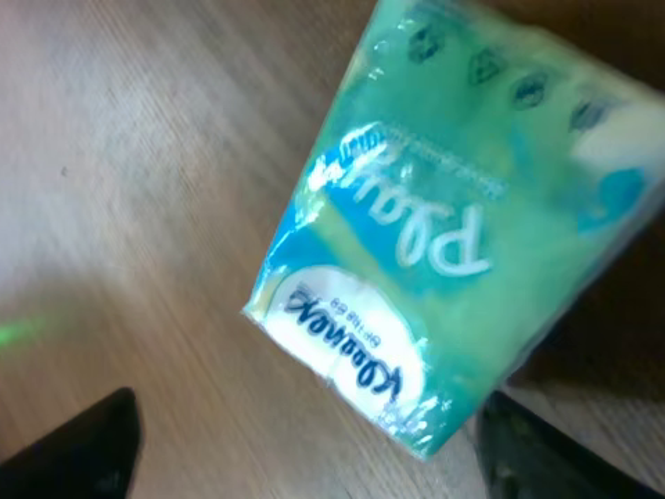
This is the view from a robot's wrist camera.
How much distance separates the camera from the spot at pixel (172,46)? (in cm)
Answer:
13.1 cm
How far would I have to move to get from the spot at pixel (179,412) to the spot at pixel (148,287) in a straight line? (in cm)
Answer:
5.0 cm
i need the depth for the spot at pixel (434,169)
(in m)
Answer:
0.070 m
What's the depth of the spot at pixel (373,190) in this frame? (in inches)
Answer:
3.0 in
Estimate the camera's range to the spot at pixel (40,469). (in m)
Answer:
0.060 m
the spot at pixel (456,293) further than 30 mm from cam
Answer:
Yes
